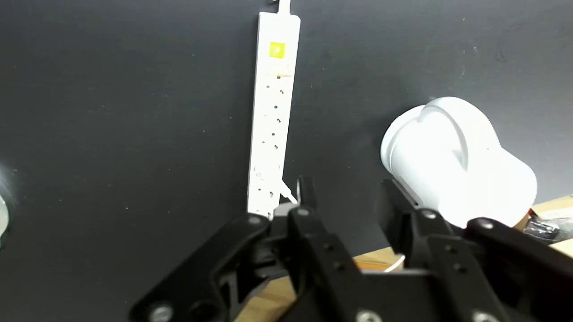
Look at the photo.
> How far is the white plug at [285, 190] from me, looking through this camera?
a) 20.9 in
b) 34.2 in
a
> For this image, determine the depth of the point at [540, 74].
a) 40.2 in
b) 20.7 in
b
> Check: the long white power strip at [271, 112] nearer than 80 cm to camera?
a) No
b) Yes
b
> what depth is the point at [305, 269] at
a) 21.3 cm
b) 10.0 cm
b
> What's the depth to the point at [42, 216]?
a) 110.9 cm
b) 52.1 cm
b
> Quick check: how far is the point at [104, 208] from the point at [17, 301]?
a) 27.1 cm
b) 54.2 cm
a
